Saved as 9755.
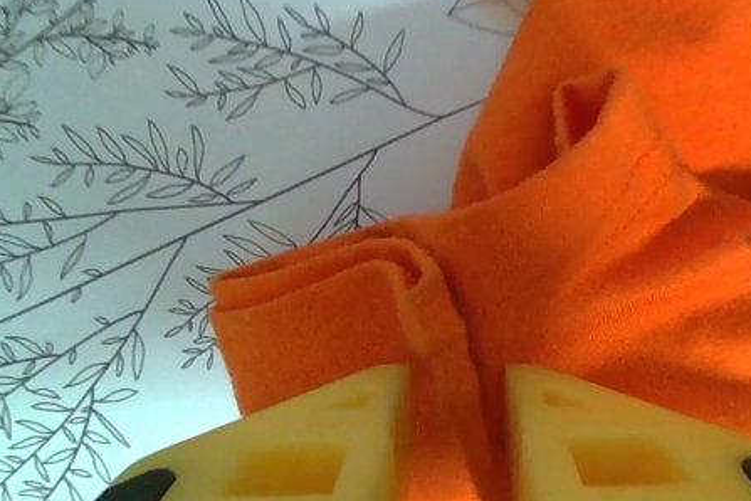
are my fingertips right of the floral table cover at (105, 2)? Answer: yes
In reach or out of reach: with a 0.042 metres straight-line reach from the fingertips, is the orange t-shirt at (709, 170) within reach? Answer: no
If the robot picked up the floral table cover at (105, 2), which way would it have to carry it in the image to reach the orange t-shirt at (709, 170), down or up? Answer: down
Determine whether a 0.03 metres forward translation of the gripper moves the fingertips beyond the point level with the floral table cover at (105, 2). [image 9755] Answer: no
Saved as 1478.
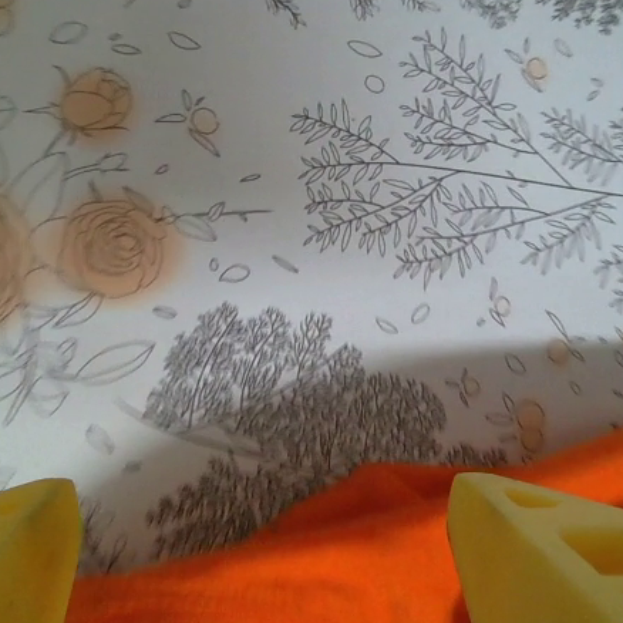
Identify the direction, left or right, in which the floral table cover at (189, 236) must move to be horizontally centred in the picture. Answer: right
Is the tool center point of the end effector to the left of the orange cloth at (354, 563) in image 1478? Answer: yes
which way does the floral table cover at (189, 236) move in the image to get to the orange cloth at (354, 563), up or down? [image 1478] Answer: down
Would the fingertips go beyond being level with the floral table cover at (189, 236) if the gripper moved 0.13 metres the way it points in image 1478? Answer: yes
